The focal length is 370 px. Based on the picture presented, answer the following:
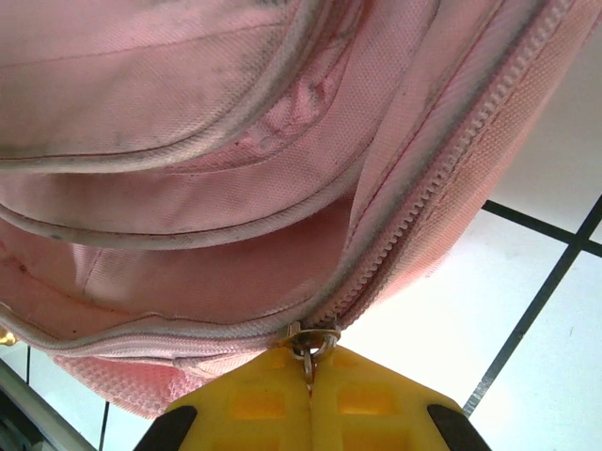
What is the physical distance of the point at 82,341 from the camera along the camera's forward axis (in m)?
0.124

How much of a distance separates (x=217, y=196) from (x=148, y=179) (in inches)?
1.07

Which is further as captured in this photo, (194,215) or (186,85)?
(194,215)

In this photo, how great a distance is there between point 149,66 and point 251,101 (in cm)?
3.0

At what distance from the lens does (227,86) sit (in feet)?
0.275

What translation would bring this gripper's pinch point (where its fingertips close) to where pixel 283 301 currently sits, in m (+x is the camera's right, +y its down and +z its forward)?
(-0.006, -0.016, 0.003)

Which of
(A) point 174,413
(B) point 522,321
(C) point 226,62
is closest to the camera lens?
(A) point 174,413

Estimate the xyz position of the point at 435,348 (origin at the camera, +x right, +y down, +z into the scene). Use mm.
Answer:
(56, 49, 152)

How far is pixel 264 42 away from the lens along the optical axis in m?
0.081

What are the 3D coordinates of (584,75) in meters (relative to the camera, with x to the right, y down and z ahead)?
(0.086, -0.047, 0.112)

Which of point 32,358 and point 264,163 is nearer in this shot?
point 264,163

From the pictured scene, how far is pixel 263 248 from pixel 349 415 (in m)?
0.061

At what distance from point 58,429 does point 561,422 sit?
380 mm

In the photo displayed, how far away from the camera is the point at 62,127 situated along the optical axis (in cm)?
10.4

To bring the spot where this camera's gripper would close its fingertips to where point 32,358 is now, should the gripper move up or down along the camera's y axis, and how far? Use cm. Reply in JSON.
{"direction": "down", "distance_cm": 7.8}

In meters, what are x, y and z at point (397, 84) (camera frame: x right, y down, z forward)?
(0.023, -0.034, 0.087)

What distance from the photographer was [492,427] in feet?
0.487

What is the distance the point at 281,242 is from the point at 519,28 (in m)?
0.075

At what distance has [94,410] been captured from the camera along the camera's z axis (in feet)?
0.951

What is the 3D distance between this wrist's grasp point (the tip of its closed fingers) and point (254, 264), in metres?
0.034

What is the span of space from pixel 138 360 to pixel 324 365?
72 mm

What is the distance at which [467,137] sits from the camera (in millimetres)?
75

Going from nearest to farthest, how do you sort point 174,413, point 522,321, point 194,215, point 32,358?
point 174,413
point 194,215
point 522,321
point 32,358

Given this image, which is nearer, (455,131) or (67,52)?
(455,131)

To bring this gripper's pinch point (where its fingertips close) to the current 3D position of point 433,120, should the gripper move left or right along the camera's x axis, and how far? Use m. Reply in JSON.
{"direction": "right", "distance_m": 0.025}

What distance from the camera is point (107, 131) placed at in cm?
9.6

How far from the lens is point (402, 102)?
0.266 ft
